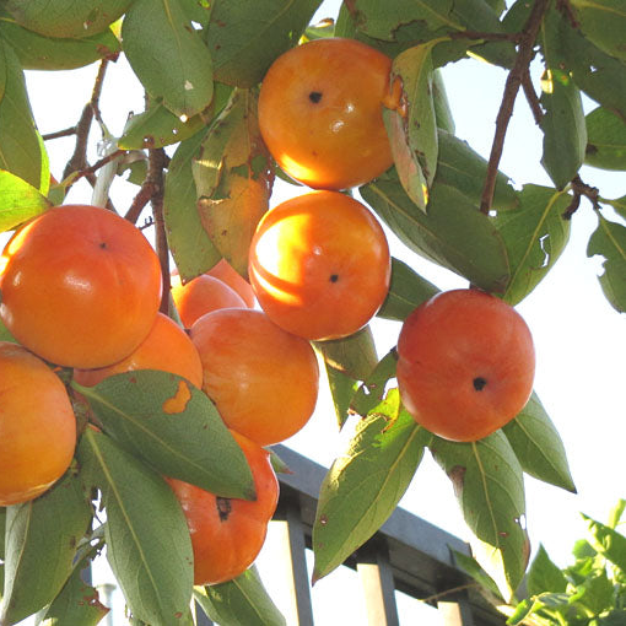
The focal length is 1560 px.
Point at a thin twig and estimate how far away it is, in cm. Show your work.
Position in the image: (160, 221)
Edges: (154, 149), (167, 314)
Size in pixels = sqrt((167 - 154)^2 + (314 - 149)^2) = 166 px
Physical size ≈ 8.5 cm
Depth = focal length * physical size / size in pixels = 1560 * 8.5 / 166 = 79.9 cm
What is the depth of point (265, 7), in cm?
70.5
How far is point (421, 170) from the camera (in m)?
0.655
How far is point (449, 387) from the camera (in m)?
0.709
